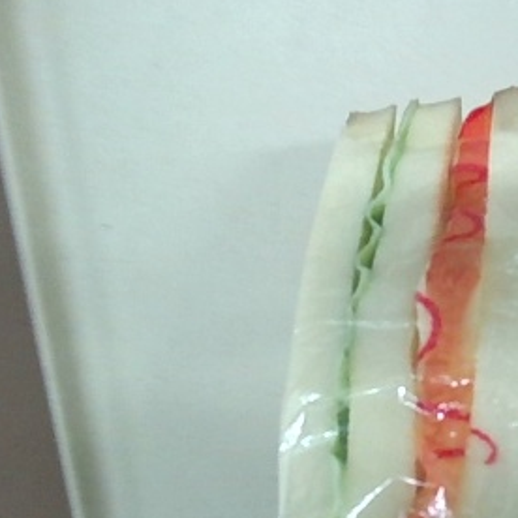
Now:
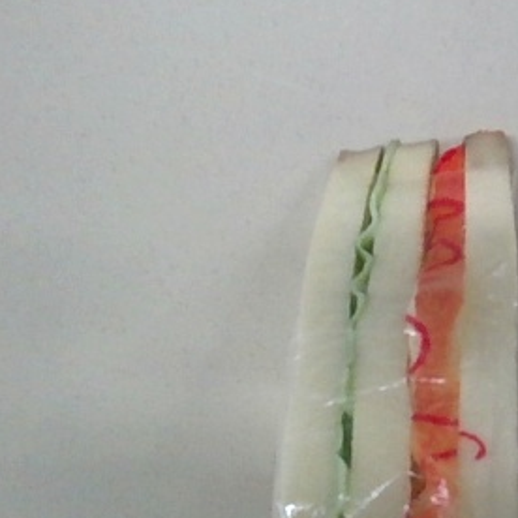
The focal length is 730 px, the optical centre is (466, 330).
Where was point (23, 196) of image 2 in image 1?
[231, 226]
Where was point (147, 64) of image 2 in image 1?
[340, 108]
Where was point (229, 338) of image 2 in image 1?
hidden
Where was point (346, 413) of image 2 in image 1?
moved
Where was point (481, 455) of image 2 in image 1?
moved
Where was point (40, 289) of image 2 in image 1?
[245, 306]
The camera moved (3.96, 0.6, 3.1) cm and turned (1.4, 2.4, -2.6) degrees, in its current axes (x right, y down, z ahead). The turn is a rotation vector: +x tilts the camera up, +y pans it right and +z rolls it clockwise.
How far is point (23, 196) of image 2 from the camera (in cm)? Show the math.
Same point in image 1: (231, 226)
Lens distortion: small
With the camera's turn undone = (231, 226) rotated by (-1.4, -2.4, 2.6) degrees = (202, 231)
Shift in x = 202 - 23 = 179 px
Pixels from centre = 202 - 466 = -264 px
Depth = (focal length · move right - pixels from centre · move ahead) / shift = (730 · 3.96 - (-264) · 3.1) / 179 = (2890.8 - (-818.4)) / 179 = 3709.2 / 179 = 20.7 cm
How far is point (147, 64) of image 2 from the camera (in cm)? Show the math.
Same point in image 1: (340, 108)
Lens distortion: small
With the camera's turn undone = (340, 108) rotated by (-1.4, -2.4, 2.6) degrees = (319, 120)
Shift in x = 319 - 147 = 172 px
Pixels from centre = 319 - 466 = -147 px
Depth = (focal length · move right - pixels from centre · move ahead) / shift = (730 · 3.96 - (-147) · 3.1) / 172 = (2890.8 - (-455.7)) / 172 = 3346.5 / 172 = 19.5 cm
